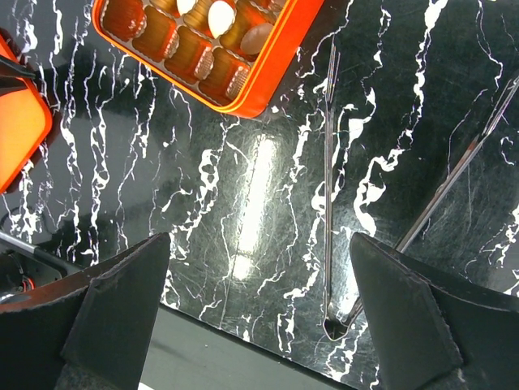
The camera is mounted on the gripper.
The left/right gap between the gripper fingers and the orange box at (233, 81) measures 2.7 centimetres left.
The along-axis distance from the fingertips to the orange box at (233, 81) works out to 21.4 centimetres.
